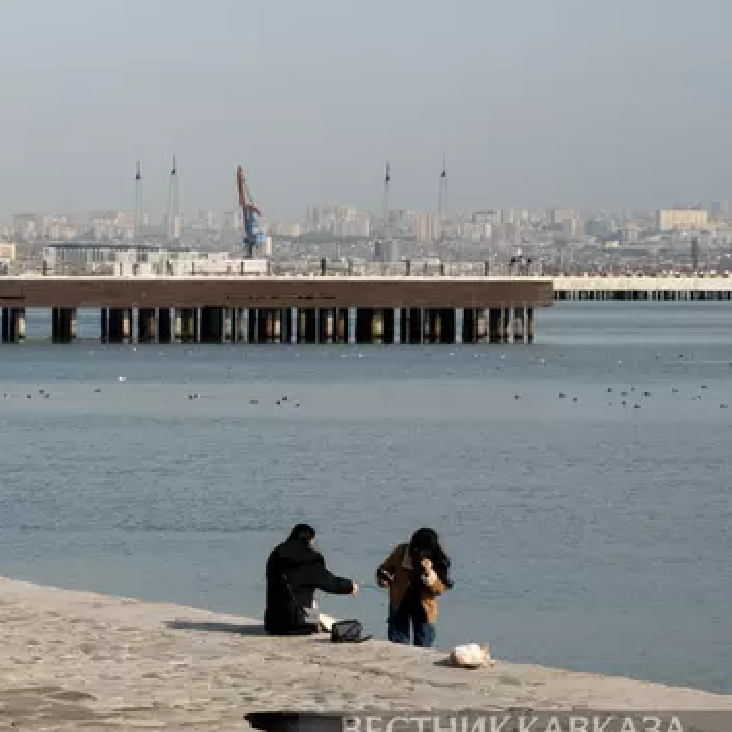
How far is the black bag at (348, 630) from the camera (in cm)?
2065.6
